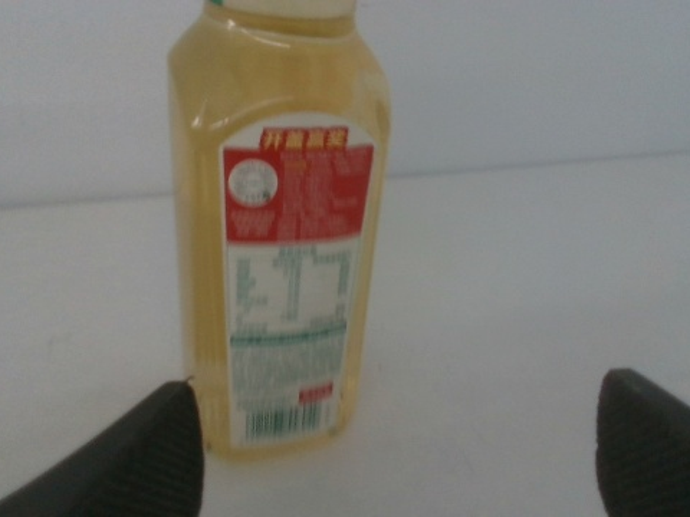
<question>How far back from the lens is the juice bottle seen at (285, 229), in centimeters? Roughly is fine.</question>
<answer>Around 18cm.</answer>
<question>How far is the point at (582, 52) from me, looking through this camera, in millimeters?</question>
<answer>437mm or so.</answer>
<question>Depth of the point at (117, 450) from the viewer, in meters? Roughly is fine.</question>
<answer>I'd say 0.09m.</answer>
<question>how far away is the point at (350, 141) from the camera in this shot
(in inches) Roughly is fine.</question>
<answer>7in.</answer>
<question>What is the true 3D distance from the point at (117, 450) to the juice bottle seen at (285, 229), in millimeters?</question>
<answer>Best guess: 98mm.</answer>
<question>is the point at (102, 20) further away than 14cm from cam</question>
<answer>yes</answer>
